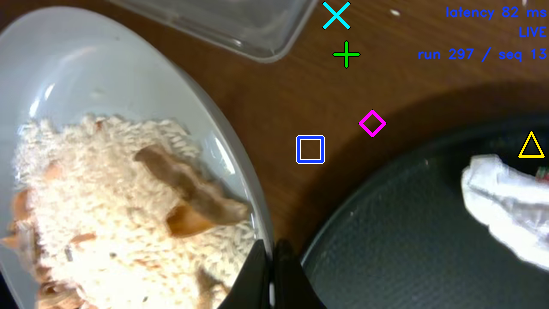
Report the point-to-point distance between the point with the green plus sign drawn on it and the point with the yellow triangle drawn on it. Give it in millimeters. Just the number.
144
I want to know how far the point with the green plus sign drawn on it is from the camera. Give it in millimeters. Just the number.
225
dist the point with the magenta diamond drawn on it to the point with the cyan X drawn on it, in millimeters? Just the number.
94
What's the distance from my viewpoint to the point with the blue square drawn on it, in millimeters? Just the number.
226
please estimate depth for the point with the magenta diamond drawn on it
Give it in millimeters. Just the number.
217
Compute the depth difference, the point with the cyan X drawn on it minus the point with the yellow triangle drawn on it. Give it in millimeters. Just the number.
41
